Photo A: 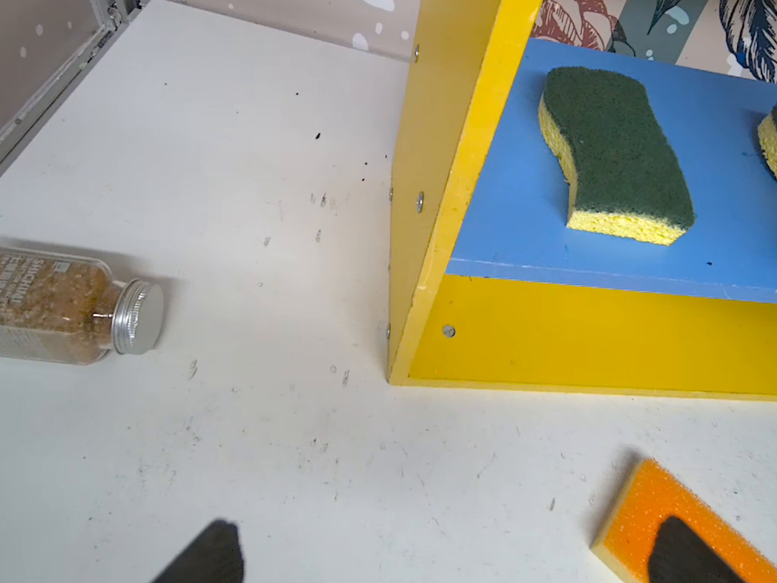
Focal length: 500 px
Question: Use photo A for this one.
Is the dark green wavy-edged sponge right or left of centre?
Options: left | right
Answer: right

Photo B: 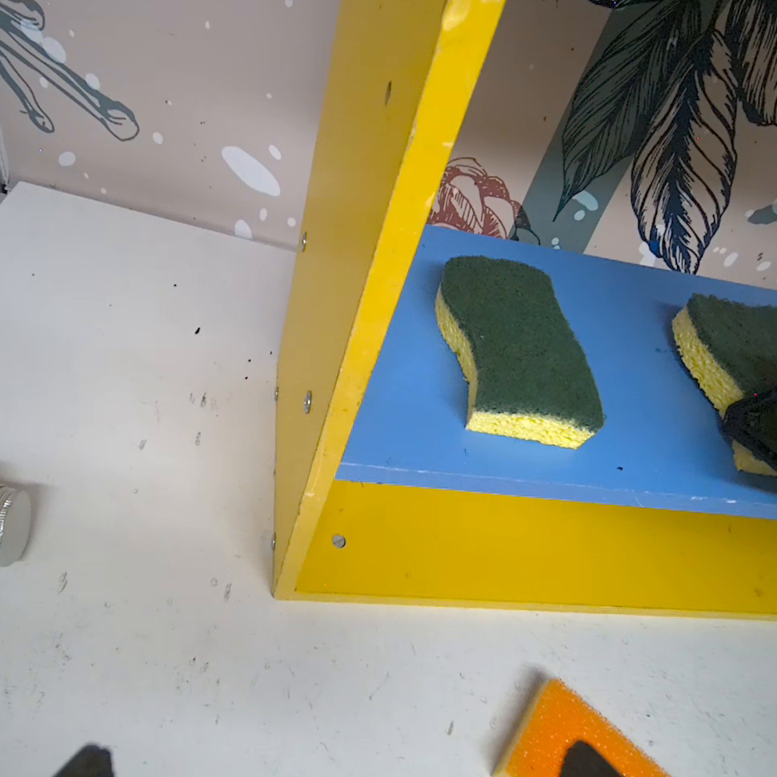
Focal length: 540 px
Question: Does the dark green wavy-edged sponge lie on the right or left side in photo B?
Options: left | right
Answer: right

